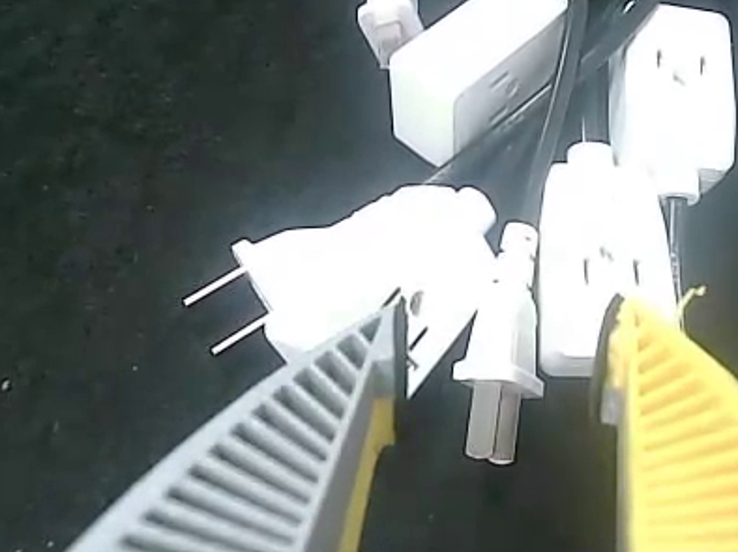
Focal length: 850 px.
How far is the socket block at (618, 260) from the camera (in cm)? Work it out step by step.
True span ≈ 3.1 cm
Edges: (540, 260), (669, 260)
Apparent span = 669 - 540 = 129 px
Distance = focal length × true span / apparent span = 850 × 3.1 / 129 = 20.4 cm
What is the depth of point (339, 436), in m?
0.102
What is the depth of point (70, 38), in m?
0.233
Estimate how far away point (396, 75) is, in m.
0.205
